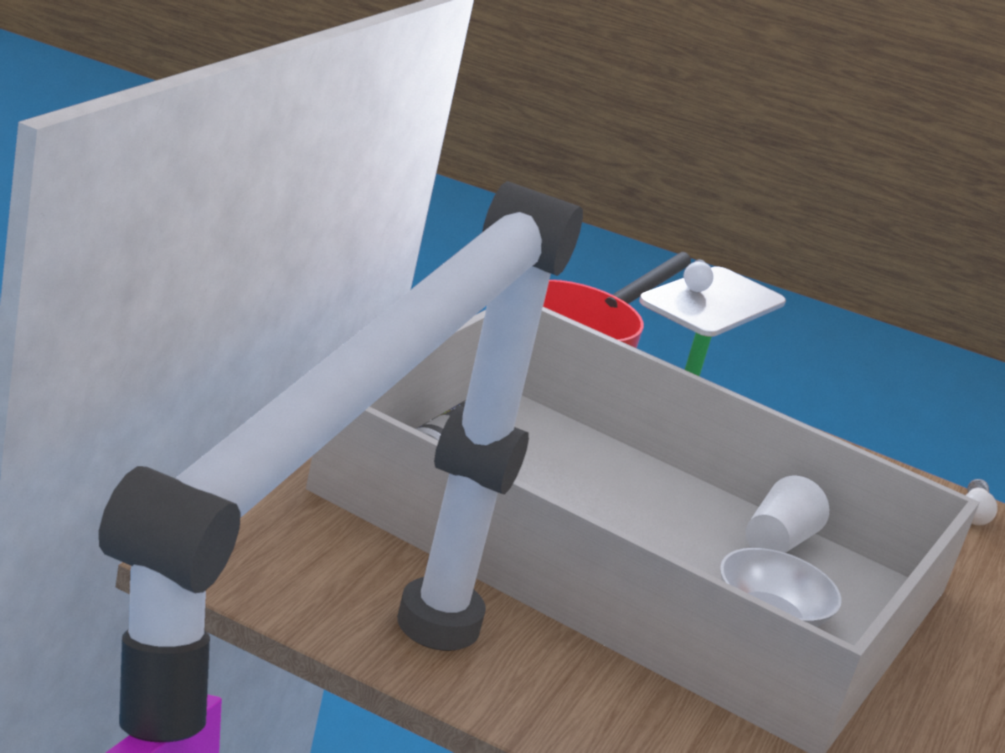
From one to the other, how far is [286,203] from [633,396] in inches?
18.34

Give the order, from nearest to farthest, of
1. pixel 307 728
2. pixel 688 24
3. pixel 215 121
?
pixel 215 121 < pixel 307 728 < pixel 688 24

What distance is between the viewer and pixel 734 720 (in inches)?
63.45

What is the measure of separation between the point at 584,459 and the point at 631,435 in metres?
0.081

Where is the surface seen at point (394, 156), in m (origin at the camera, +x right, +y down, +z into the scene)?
(-0.138, -0.284, 2.197)

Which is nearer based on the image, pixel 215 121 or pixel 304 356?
pixel 215 121

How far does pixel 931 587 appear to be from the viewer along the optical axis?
1.798 meters

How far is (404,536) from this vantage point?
176.2cm

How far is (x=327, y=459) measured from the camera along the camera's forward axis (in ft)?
5.852

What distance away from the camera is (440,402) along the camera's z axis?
6.549 feet

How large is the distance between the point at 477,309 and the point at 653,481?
697 millimetres

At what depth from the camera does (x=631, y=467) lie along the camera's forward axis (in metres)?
2.008

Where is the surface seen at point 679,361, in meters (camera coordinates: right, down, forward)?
(0.474, -0.041, 4.576)

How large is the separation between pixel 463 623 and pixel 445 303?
16.23 inches

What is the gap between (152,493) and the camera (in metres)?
1.068

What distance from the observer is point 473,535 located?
1569 mm

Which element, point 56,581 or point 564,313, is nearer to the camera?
point 56,581
